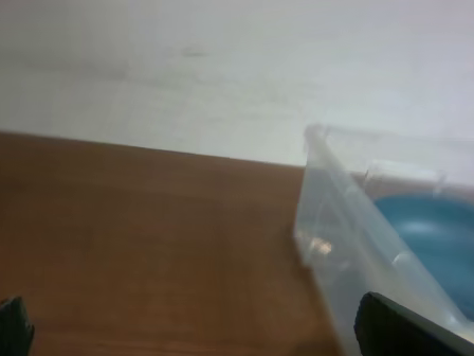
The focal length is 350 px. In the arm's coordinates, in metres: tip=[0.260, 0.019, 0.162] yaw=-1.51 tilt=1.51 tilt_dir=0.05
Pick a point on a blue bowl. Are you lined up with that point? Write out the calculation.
Blue bowl: at (472, 247)
Where the gripper would land, going straight down: below the picture
Error right in the picture ≈ 0.329 m
Error up in the picture ≈ 0.239 m
Picture right, in the arm's axes = (cos(yaw), sin(yaw)) = (cos(-1.51), sin(-1.51)) = (0.061, -0.998)
Picture up, in the arm's axes = (-sin(yaw), cos(yaw)) = (0.998, 0.061)
Move = error right × picture right + error up × picture up = 0.329 × (0.061, -0.998) + 0.239 × (0.998, 0.061) = (0.259, -0.314) m
Target = tip + move = (0.260, 0.019) + (0.259, -0.314) = (0.519, -0.295) m
Length of the move = √(0.259² + (-0.314)²) = 0.407 m
Lined up (within 0.02 m)? 0.407 ≥ 0.02, so no
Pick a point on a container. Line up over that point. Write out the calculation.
Container: at (366, 165)
Where the gripper would land, going straight down: below the picture
Error right in the picture ≈ 0.213 m
Error up in the picture ≈ 0.306 m
Picture right, in the arm's axes = (cos(yaw), sin(yaw)) = (cos(-1.51), sin(-1.51)) = (0.061, -0.998)
Picture up, in the arm's axes = (-sin(yaw), cos(yaw)) = (0.998, 0.061)
Move = error right × picture right + error up × picture up = 0.213 × (0.061, -0.998) + 0.306 × (0.998, 0.061) = (0.318, -0.194) m
Target = tip + move = (0.260, 0.019) + (0.318, -0.194) = (0.578, -0.175) m
Length of the move = √(0.318² + (-0.194)²) = 0.373 m
Lined up to begin with (within 0.02 m)? 0.373 ≥ 0.02, so no
